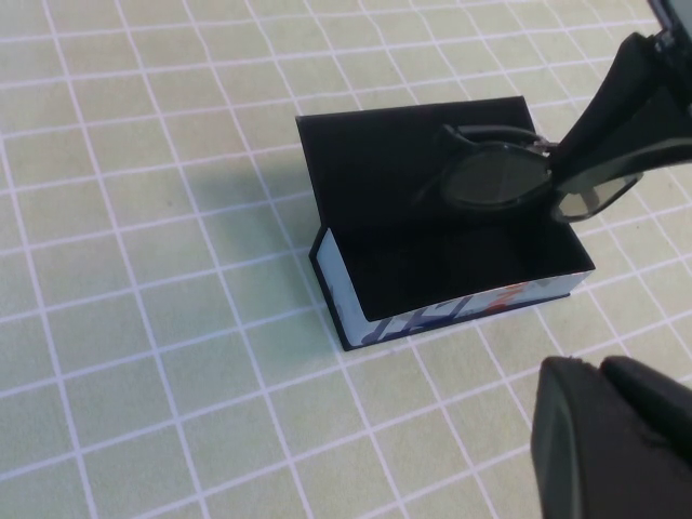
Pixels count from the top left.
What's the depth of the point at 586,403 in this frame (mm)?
approximately 94 mm
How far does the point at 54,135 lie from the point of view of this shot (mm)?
approximately 403 mm
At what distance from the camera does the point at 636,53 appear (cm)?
approximately 27.6 cm
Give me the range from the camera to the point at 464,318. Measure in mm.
approximately 402 mm
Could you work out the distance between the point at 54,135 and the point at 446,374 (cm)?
approximately 27.8 cm
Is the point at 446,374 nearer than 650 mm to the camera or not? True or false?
true
